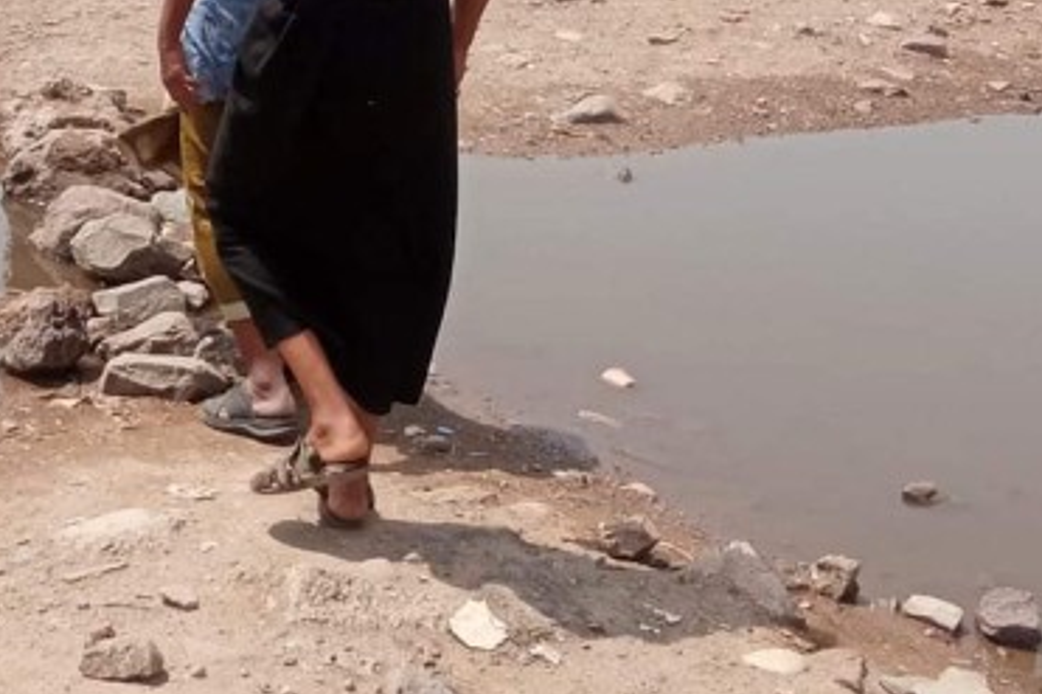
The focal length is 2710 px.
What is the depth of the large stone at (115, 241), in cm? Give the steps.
Edges: (69, 248), (170, 248)
Real size ≈ 21.7 cm
Size in pixels = 170 − 69 = 101 px
Depth = focal length × real size ÷ size in pixels = 2710 × 21.7 ÷ 101 = 582.2 cm
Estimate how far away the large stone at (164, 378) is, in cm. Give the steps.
Edges: (102, 370), (227, 384)
Real size ≈ 24.2 cm
Size in pixels = √((227 − 102)² + (384 − 370)²) = 126 px
Depth = focal length × real size ÷ size in pixels = 2710 × 24.2 ÷ 126 = 520.5 cm
